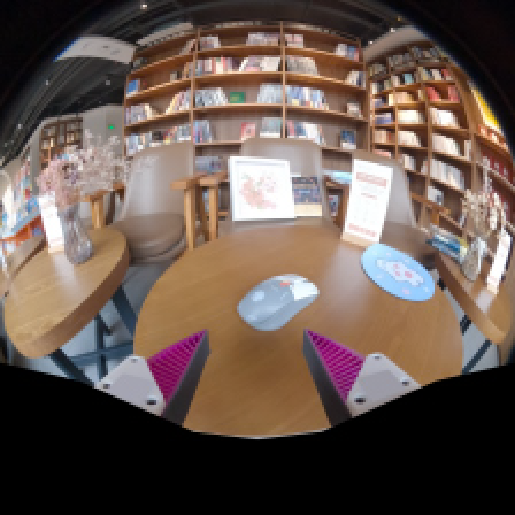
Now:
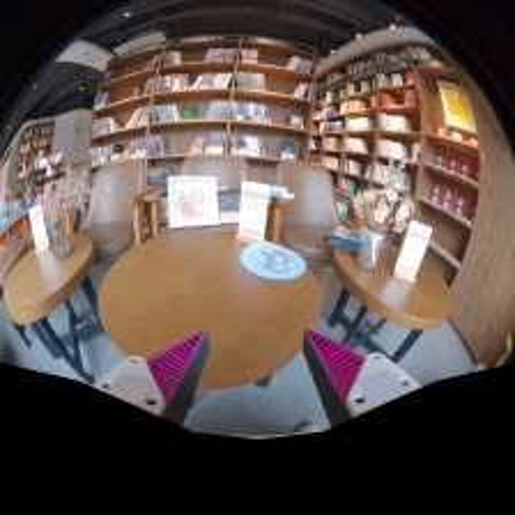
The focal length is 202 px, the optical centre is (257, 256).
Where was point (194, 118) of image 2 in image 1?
[243, 102]
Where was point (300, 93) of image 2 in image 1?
[353, 80]
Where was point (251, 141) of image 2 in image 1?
[310, 128]
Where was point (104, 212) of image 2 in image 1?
[144, 202]
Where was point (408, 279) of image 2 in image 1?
[492, 290]
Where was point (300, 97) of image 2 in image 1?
[354, 84]
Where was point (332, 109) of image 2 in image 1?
[378, 100]
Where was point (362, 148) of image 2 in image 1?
[415, 142]
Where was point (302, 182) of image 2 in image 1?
hidden
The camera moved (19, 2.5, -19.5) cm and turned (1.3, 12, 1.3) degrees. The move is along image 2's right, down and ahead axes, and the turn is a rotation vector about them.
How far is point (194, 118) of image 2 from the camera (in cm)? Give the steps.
Same point in image 1: (243, 102)
Lens distortion: too large to triangulate
Depth by eye ≈ 175.0 cm
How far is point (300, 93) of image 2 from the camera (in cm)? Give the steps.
Same point in image 1: (353, 80)
Lens distortion: too large to triangulate
Depth by eye ≈ 159.3 cm
